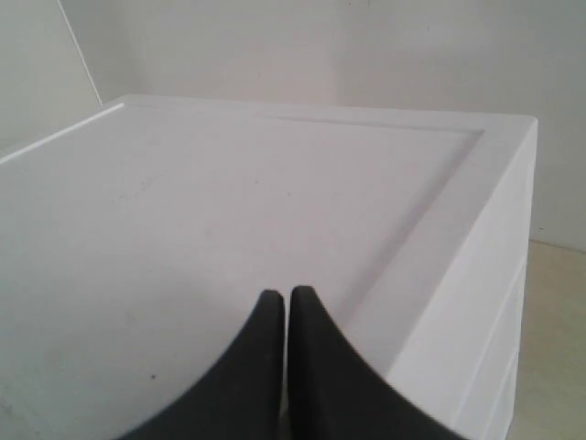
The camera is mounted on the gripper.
**Question:** Checking: how far is the point at (330, 17) from my camera right now? Reply in plain English.
**Answer:** Estimated at 52.2 cm.

**Question:** Quick check: how far is the point at (554, 339) from the point at (375, 38)? Reply in plain English.
**Answer:** Somewhere around 34.2 cm.

**Question:** The point at (422, 35) and the point at (286, 38): which is further from the camera? Reply in plain English.
**Answer:** Probably the point at (286, 38).

**Question:** The point at (304, 34) is less than 30 cm from camera, true?
**Answer:** no

**Question:** depth from camera for the point at (578, 32)
Reply in plain English.
**Answer:** The camera is 37.7 cm from the point at (578, 32).

